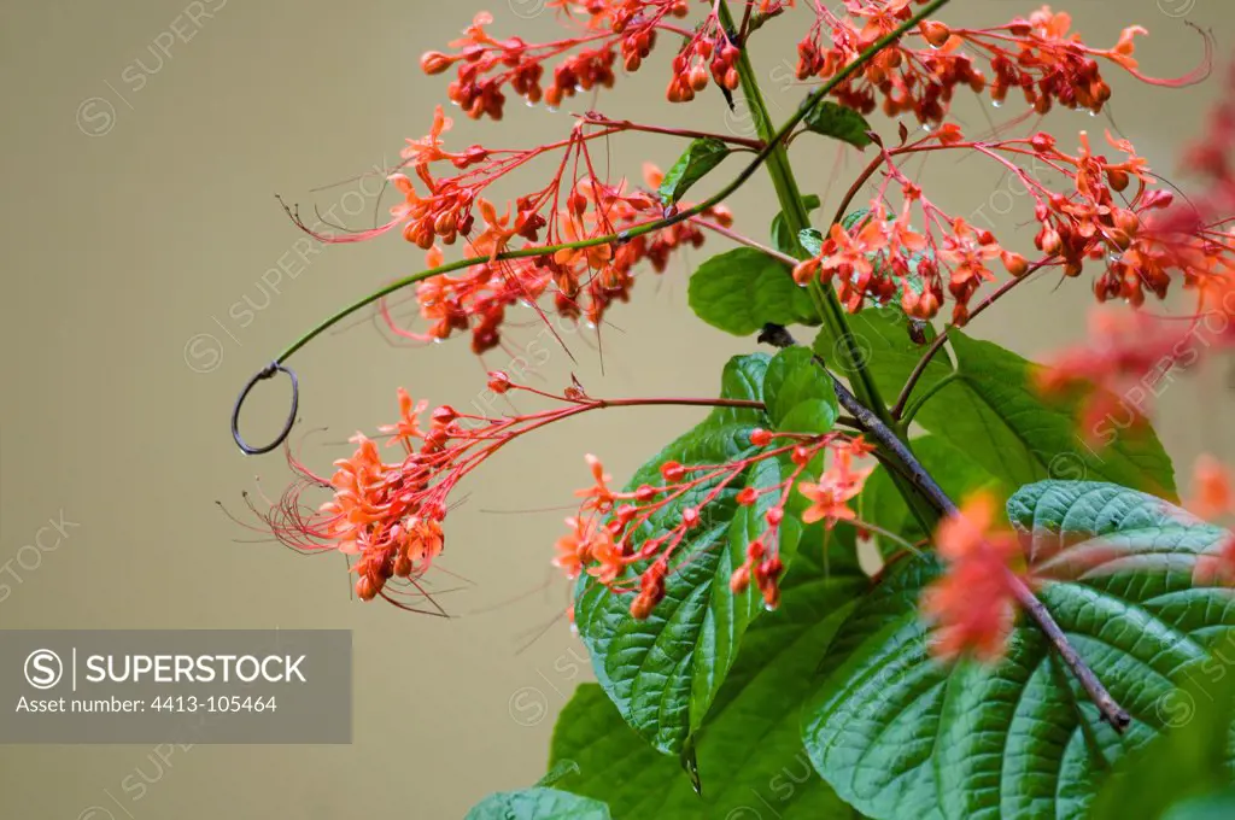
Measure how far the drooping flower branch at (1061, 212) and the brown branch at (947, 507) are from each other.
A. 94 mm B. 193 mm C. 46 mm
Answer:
A
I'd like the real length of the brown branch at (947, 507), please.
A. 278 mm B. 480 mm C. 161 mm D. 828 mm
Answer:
C
